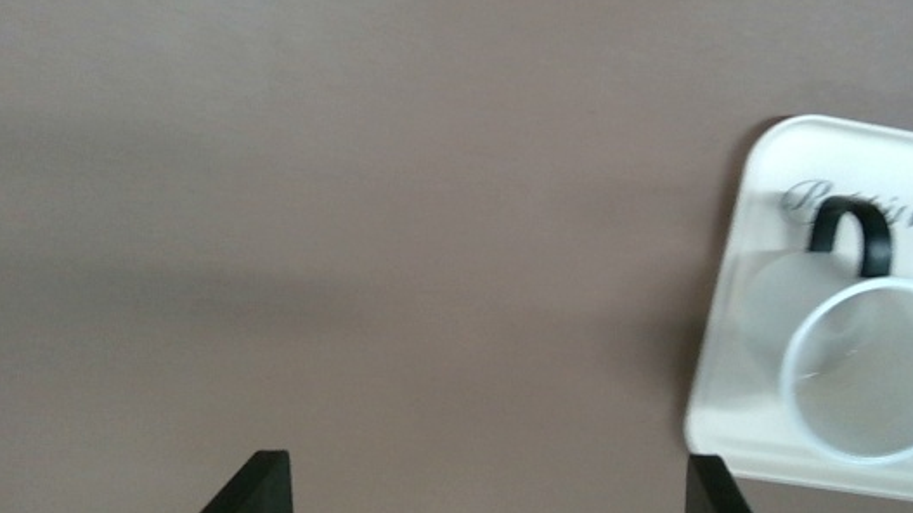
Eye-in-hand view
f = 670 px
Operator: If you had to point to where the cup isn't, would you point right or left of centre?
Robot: Left.
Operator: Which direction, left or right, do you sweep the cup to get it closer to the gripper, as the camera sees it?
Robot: Left.
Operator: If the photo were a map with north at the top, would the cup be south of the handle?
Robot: Yes.
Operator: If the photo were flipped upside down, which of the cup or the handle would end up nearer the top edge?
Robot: The cup.
